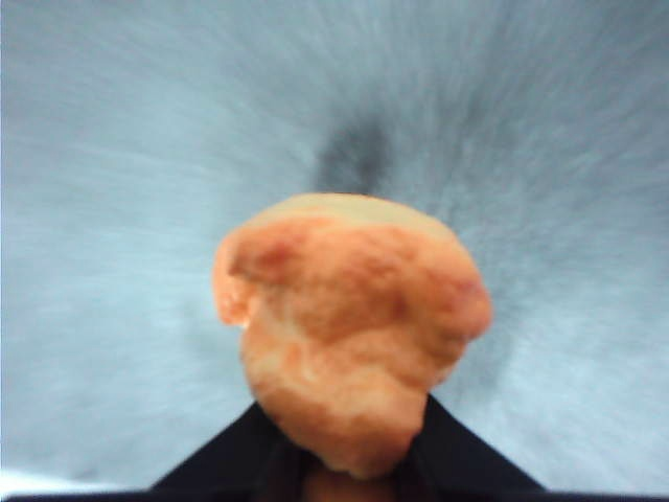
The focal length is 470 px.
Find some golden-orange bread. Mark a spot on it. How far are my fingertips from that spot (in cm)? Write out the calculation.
Where the fingertips would meet: pixel (346, 362), depth ≈ 12.3 cm
Golden-orange bread: pixel (359, 298), depth ≈ 7.4 cm
Ahead = object depth - fingertip depth = 7.4 - 12.3 = -4.9 cm
Right of the fingertips ≈ 0.2 cm
Down from the fingertips ≈ -2.2 cm
Total distance = √(ahead² + right² + down²) = √((-4.9)² + 0.2² + (-2.2)²) = 5.4 cm
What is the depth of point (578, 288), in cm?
13.5
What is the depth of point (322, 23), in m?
0.12
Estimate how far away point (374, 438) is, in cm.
7.1
